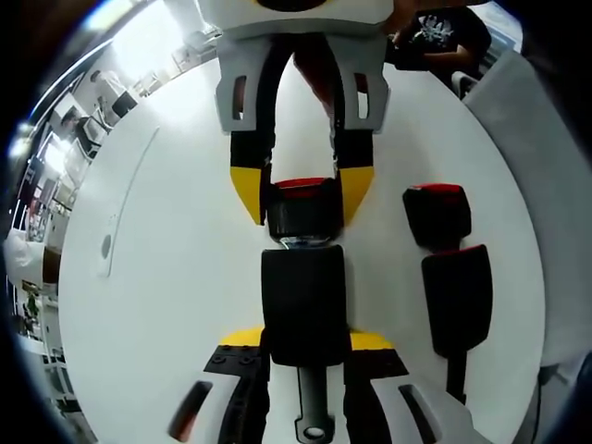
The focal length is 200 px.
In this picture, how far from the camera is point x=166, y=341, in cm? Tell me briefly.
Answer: Measured from the camera, point x=166, y=341 is 13.0 cm away.
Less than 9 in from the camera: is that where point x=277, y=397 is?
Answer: yes
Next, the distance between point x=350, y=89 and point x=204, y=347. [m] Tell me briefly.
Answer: A straight line from point x=350, y=89 to point x=204, y=347 would be 0.208 m long.
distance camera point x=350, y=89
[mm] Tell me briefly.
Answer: The z-distance from the camera to point x=350, y=89 is 85 mm.
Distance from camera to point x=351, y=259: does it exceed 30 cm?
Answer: no
